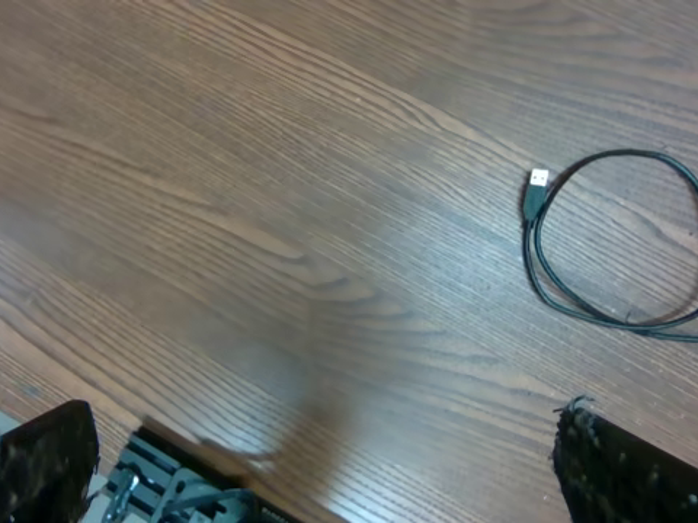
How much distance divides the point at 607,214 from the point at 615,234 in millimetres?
18

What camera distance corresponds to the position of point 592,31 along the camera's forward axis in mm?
395

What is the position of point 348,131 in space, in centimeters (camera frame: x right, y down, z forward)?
(-0.1, -11.2, 40.6)

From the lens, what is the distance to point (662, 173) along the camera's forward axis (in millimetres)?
389

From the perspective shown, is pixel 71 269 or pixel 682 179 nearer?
pixel 682 179

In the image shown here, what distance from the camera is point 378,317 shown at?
0.40 m

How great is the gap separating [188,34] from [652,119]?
40.1 centimetres

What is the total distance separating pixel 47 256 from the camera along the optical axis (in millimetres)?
422

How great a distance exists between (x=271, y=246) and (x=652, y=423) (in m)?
0.34

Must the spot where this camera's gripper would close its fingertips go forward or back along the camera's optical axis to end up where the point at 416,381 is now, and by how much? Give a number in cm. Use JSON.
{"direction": "forward", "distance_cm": 30.4}

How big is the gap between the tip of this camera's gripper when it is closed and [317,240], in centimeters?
31.6

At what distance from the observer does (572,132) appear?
1.293ft

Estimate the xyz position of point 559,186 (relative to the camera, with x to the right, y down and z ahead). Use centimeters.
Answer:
(17.2, -6.2, 39.4)

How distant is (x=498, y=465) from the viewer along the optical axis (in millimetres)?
394

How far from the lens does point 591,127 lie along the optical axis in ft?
1.29

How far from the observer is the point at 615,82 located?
39.3 centimetres

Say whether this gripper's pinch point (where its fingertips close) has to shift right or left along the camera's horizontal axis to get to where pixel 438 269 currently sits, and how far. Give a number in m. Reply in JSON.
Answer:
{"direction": "right", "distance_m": 0.079}

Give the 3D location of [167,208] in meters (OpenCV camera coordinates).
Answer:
(-0.162, -0.047, 0.416)

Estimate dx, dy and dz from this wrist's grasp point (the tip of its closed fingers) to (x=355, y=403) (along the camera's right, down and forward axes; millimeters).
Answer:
(10, 87, 307)

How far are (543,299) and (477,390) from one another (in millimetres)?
92

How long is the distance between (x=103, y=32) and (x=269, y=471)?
423 mm

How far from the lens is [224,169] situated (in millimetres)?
413

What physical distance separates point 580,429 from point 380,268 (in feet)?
1.04

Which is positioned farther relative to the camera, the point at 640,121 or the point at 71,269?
the point at 71,269
